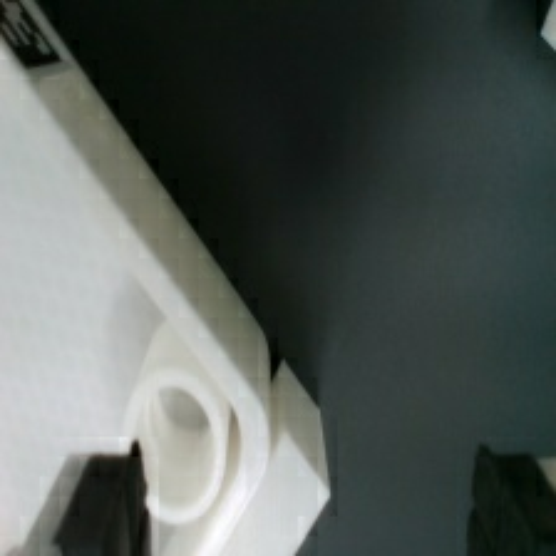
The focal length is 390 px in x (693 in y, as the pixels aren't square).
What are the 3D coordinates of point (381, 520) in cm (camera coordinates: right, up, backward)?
(4.3, -6.0, -17.1)

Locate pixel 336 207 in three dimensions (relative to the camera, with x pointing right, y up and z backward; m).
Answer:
(0.020, 0.014, -0.144)

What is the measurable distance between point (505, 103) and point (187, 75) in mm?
111

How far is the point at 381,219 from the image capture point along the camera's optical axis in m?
0.145

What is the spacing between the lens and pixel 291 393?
0.147 metres

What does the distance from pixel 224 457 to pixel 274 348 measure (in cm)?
3.4

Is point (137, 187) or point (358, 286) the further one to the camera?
point (358, 286)

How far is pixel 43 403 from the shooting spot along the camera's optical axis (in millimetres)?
155

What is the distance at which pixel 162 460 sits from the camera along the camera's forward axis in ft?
0.446

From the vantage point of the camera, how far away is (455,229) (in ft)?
0.481

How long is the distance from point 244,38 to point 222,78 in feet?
0.035

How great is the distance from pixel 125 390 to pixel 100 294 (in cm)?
2.4

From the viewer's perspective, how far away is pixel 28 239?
5.59 inches

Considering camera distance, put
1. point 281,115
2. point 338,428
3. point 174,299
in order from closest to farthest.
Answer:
point 174,299, point 281,115, point 338,428

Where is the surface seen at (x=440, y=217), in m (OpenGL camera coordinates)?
(0.059, 0.012, -0.146)

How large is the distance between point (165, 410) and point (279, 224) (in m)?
0.056

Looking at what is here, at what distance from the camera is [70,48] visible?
130 millimetres

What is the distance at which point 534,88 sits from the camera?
137 mm

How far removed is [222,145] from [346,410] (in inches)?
3.05

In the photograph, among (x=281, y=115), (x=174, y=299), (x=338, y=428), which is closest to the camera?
(x=174, y=299)

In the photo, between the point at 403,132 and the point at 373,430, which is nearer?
the point at 403,132

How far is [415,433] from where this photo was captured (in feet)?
0.536

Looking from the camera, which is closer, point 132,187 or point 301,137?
point 132,187
